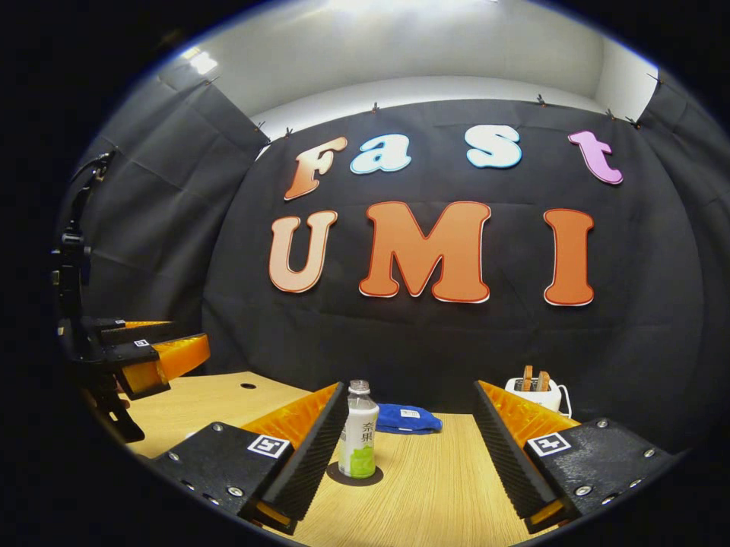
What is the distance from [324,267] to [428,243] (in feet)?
1.028

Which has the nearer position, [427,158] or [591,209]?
[591,209]

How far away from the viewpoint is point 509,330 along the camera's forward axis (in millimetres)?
466

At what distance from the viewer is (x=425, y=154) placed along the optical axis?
0.673 meters

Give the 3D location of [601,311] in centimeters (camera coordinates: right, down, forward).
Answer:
(54.6, 10.1, 35.8)

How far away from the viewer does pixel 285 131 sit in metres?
1.251

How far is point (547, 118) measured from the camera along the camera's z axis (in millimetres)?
507

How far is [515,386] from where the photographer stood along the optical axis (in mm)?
390

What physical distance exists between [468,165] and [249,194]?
39.41 inches

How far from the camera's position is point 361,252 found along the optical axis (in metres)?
0.671

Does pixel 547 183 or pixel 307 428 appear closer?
pixel 307 428

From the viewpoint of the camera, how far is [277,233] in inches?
33.57

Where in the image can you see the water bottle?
(360, 430)

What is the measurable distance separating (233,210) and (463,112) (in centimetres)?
113.6

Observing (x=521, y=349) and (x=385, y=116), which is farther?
(x=385, y=116)

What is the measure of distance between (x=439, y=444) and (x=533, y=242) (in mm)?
571

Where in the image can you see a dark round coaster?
(360, 482)

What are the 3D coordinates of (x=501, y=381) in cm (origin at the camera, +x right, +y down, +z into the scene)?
(31.3, 29.5, 45.6)

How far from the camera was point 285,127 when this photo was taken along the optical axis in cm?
126.6

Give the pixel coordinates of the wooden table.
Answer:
[436,486]
